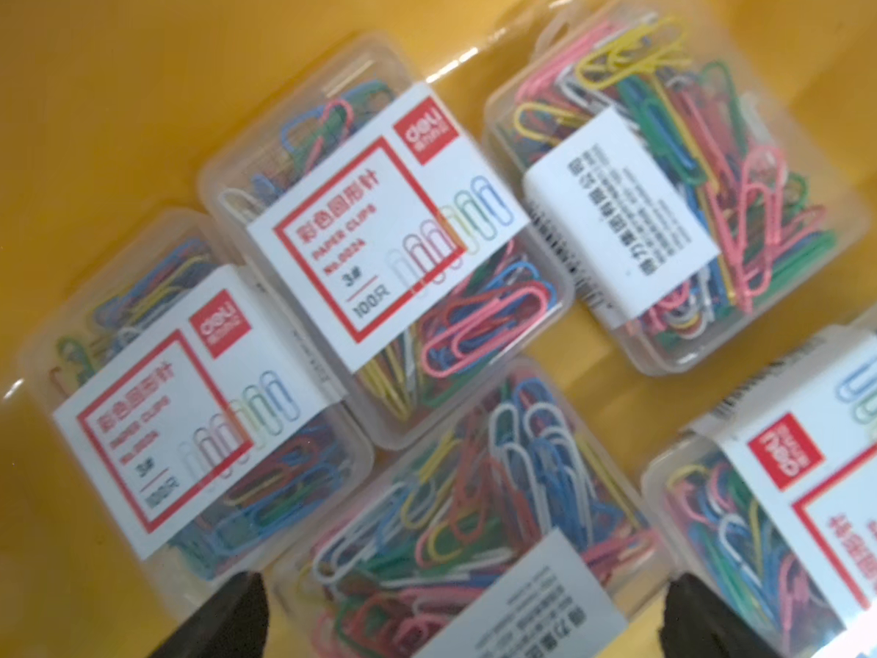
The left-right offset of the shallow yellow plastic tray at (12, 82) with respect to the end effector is 72 mm left.
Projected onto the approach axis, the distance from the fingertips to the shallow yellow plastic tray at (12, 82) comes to 23 mm.
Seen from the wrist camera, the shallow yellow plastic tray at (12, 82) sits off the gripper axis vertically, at 83 mm up.
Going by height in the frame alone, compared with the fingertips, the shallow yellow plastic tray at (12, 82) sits higher.
